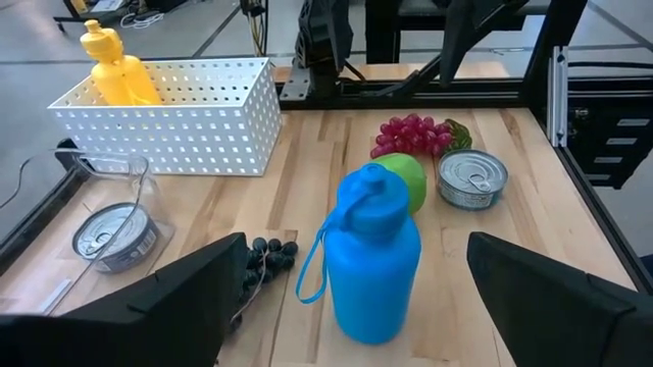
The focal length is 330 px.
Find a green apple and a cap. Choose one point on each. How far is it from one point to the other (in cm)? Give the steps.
Green apple: pixel (398, 162), depth ≈ 38.4 cm
Cap: pixel (372, 189), depth ≈ 20.8 cm
Difference in the image plane ≈ 6.0 cm
Depth difference = 38.4 − 20.8 = 17.6 cm
Total distance = √(difference in the image plane² + depth difference²) = √(6.0² + 17.6²) = 18.6 cm
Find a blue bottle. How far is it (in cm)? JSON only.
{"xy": [368, 233], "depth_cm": 21.3}
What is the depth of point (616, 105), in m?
0.552
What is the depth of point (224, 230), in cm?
43.0
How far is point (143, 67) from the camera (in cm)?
50.8
